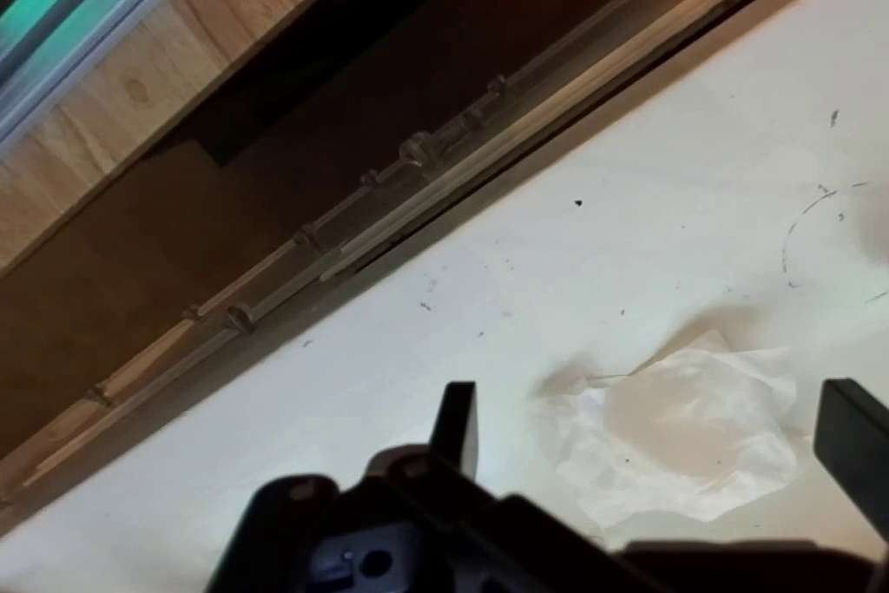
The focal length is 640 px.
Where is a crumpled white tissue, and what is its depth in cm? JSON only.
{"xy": [685, 426], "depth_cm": 38.7}
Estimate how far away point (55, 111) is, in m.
0.434
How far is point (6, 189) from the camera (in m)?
0.463
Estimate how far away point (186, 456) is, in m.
0.463
